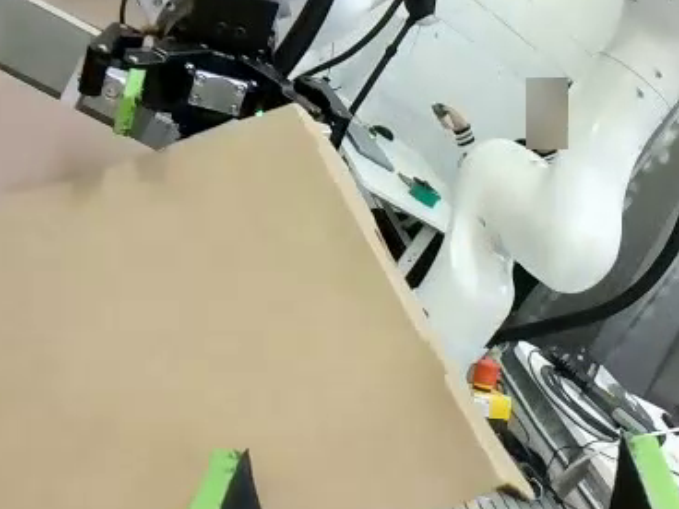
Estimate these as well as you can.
* **pixel x=552, y=45 depth (meters):** 3.476
* **pixel x=56, y=76 depth estimate (meters):** 2.720
* **distance camera to pixel x=190, y=32 (meters):** 0.379
* **pixel x=74, y=152 distance to camera (meters):** 0.640
* **lens-to-pixel x=462, y=216 distance (meters):** 0.782
* **which farther pixel x=488, y=279 or pixel x=678, y=272:** pixel x=678, y=272
* **pixel x=678, y=272 to pixel x=74, y=152 straight line (meters):** 2.872
